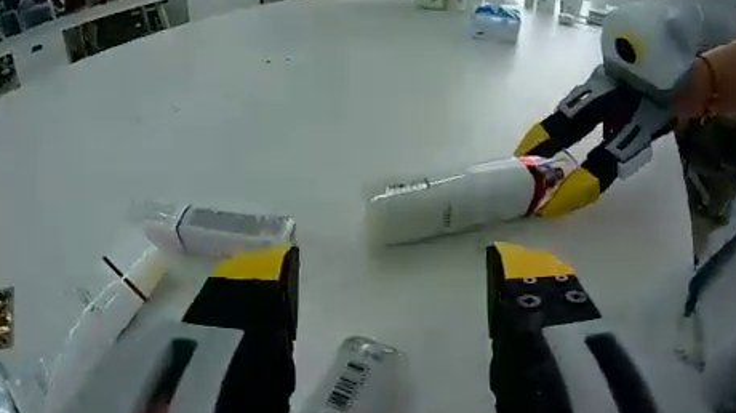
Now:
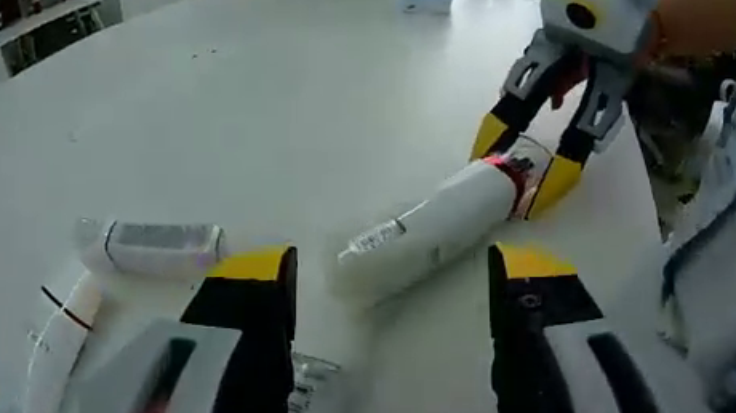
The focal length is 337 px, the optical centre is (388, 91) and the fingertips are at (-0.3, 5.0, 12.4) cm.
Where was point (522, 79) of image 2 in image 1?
[575, 102]
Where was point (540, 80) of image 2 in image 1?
[590, 104]
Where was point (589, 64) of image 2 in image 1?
[637, 100]
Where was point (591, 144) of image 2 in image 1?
[614, 165]
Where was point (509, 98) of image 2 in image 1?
[558, 115]
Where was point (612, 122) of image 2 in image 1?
[639, 150]
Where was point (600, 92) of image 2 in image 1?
[636, 122]
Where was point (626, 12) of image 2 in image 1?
[667, 51]
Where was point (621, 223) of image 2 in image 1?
[647, 244]
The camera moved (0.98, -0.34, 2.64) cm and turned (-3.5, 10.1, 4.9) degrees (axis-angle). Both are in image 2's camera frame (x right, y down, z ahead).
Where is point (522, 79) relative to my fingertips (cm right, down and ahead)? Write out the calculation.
Match in image 1: (575, 102)
Lens distortion: too large to triangulate
Depth ≈ 25.0 cm
Right of the camera ≈ 10.5 cm
Down from the camera ≈ -0.9 cm
Offset = (right, down, depth) - fingertips = (10.5, -0.9, 25.0) - (-0.3, 5.0, 12.4) = (10.8, -5.9, 12.6) cm
If I closed now, would that point be between the fingertips? no
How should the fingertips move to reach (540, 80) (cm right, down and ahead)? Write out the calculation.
Match in image 1: (590, 104)
Lens distortion: too large to triangulate
Depth ≈ 23.9 cm
Right of the camera ≈ 11.6 cm
Down from the camera ≈ -0.8 cm
Offset = (right, down, depth) - fingertips = (11.6, -0.8, 23.9) - (-0.3, 5.0, 12.4) = (11.9, -5.8, 11.5) cm
If I closed now, would that point be between the fingertips? no
